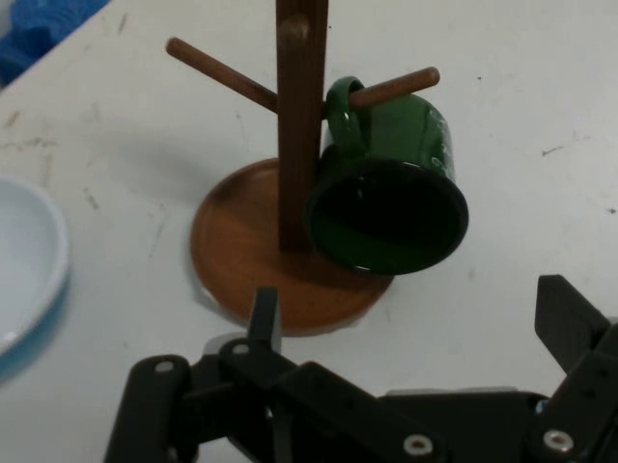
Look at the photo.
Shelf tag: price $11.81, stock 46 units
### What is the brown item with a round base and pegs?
It is a wooden mug tree.

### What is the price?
The price is $11.81.

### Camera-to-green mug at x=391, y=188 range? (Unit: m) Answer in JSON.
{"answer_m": 0.370}

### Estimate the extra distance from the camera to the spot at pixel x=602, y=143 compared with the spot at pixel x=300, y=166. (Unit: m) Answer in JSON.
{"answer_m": 0.176}

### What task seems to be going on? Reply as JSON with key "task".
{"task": "handling a mug on a mug rack"}

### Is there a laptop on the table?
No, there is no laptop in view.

